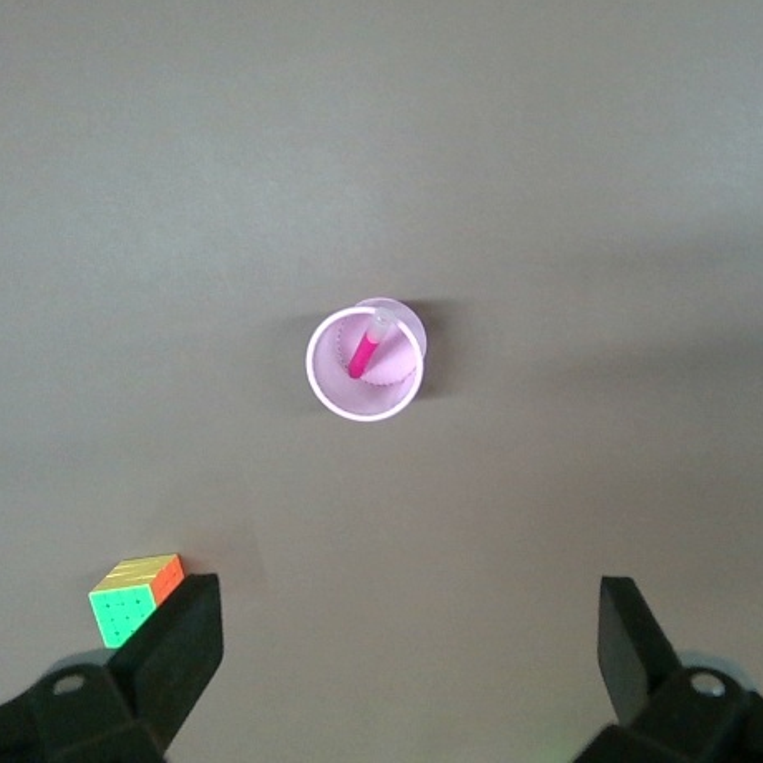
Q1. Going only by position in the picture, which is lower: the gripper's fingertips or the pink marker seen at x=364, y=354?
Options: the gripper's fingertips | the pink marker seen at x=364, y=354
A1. the gripper's fingertips

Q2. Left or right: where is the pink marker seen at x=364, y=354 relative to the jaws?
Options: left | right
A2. left

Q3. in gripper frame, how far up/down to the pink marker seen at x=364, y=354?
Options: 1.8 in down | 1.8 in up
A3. 1.8 in up

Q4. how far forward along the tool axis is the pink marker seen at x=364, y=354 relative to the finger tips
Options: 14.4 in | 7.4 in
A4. 14.4 in

